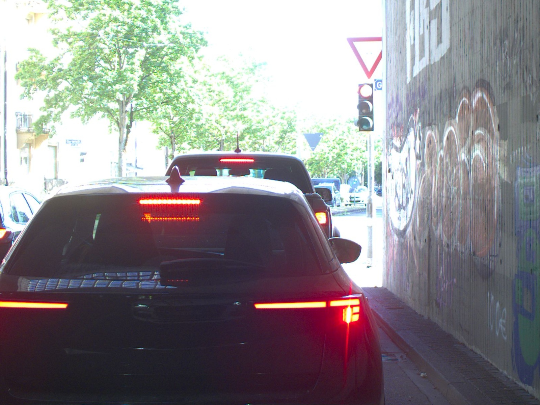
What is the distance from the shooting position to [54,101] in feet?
215

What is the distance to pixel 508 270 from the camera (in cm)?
863

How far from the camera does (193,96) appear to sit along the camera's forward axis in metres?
59.3

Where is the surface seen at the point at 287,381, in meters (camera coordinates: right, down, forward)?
(0.06, 0.67, 4.39)

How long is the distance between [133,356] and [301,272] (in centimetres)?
74

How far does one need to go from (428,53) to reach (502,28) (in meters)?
3.82

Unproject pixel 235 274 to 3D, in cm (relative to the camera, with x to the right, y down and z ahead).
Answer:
(-13, 27, 443)

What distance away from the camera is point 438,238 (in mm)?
11871

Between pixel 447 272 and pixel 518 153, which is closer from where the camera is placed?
pixel 518 153

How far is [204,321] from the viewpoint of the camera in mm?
4297

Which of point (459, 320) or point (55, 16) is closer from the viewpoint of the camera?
point (459, 320)

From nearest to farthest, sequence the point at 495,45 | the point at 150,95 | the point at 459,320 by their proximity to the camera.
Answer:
1. the point at 495,45
2. the point at 459,320
3. the point at 150,95

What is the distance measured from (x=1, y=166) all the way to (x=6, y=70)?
4.91 metres

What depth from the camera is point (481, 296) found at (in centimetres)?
975

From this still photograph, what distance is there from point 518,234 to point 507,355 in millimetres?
988

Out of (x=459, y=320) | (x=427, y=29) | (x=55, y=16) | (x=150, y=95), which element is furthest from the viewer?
(x=55, y=16)

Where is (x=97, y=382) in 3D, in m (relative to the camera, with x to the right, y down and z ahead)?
(-0.63, 0.66, 4.25)

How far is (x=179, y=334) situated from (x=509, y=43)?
5031 mm

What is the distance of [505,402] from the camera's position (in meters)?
7.64

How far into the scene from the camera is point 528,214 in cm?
799

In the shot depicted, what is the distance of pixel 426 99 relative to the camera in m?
12.7

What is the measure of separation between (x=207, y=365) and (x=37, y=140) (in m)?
59.2

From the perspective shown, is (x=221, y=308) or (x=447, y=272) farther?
(x=447, y=272)
